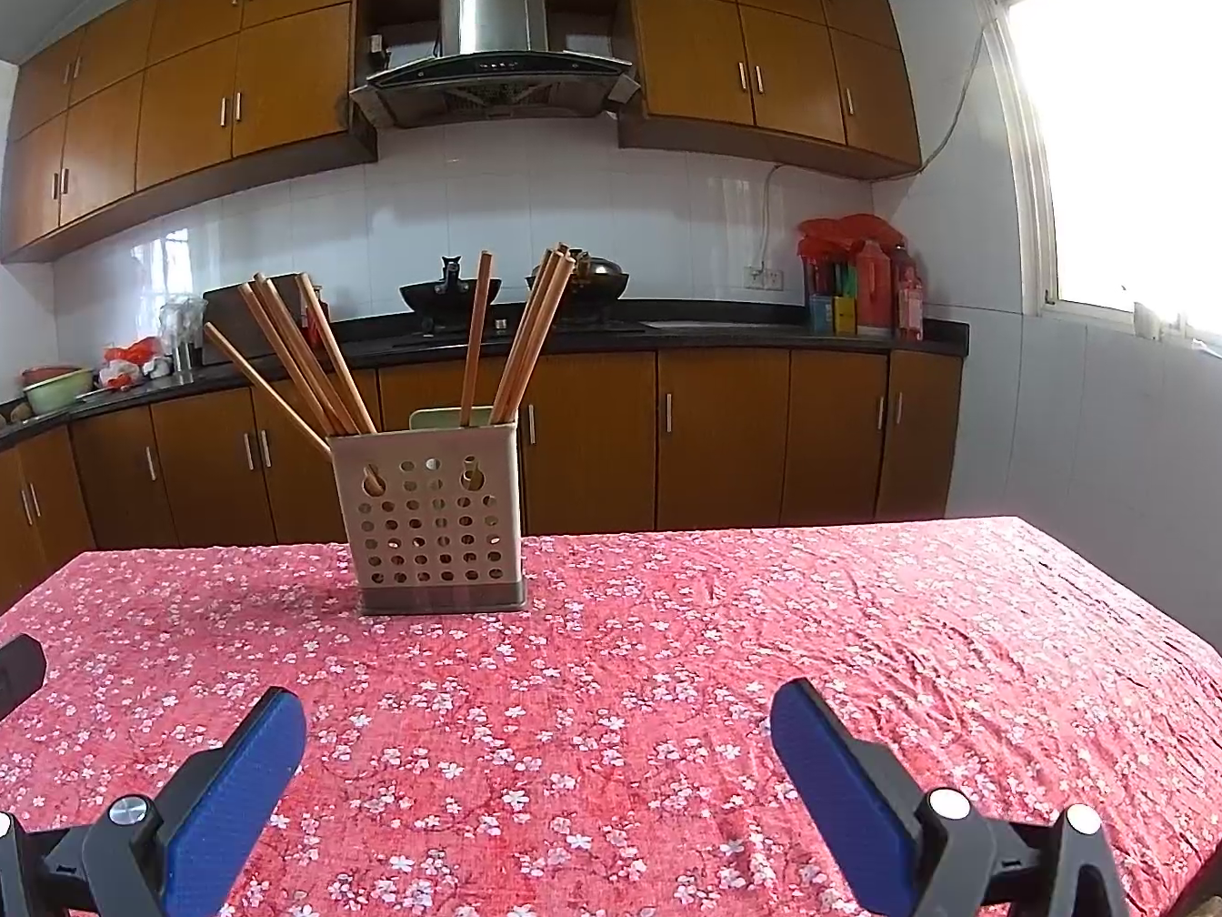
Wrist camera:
| closer to viewer the cloth at 542,874 vs the range hood at 496,65 | cloth |
| Euclidean the cloth at 542,874–the beige perforated utensil holder at 431,500 (m) | 0.25 |
| the beige perforated utensil holder at 431,500 width estimate (m) | 0.13 |
| depth of the beige perforated utensil holder at 431,500 (m) | 0.38 |
